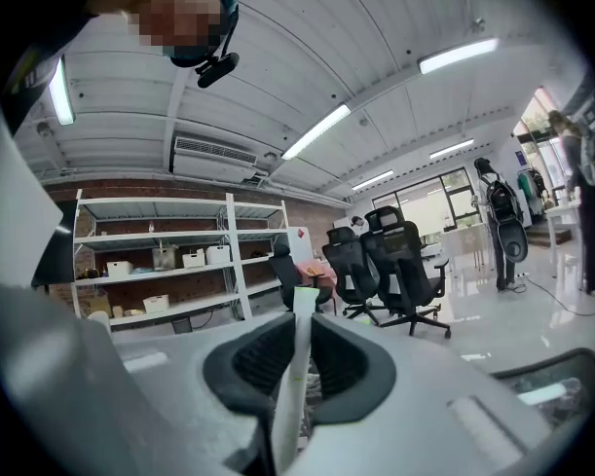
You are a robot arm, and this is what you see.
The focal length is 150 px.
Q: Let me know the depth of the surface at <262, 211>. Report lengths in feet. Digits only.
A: 8.5
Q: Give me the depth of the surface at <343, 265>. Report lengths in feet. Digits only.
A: 5.0
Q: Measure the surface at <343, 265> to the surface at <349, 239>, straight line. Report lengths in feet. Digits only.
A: 1.0
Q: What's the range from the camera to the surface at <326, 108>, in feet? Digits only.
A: 5.6
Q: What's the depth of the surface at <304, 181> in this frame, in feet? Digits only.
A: 12.6
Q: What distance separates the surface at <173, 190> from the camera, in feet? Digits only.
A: 6.5
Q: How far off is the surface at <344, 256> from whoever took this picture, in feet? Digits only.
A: 4.8
